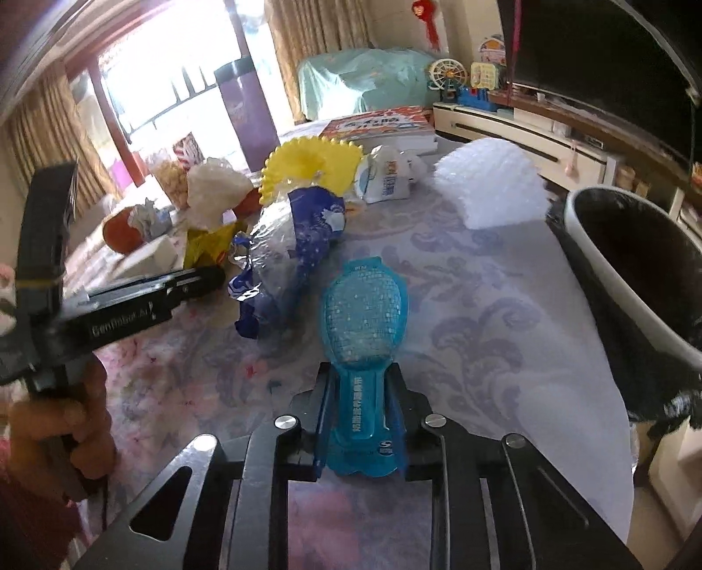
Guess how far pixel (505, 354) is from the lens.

around 4 inches

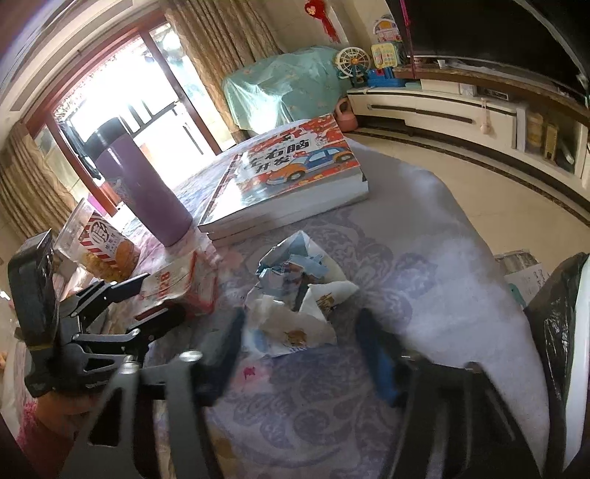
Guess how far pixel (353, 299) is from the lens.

around 5 inches

